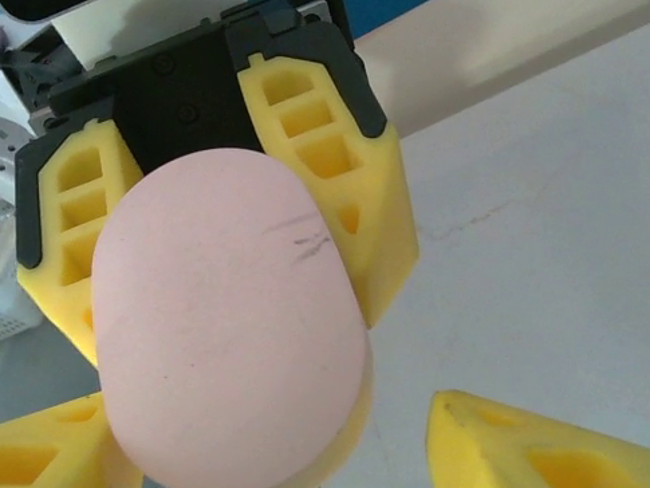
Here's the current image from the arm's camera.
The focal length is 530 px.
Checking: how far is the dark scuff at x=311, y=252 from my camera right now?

Roughly 80mm

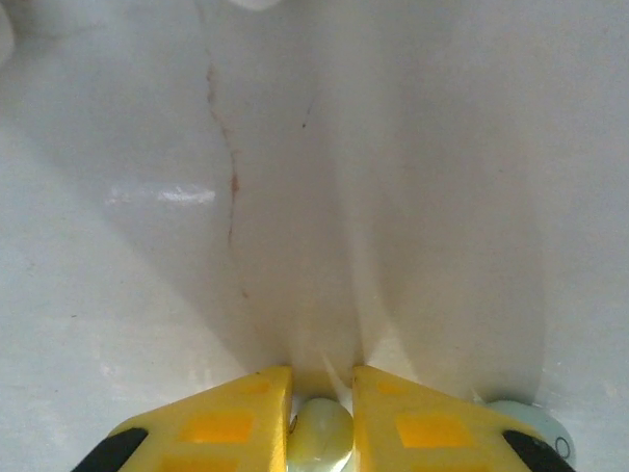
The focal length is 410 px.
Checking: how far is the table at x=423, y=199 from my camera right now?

Roughly 64mm

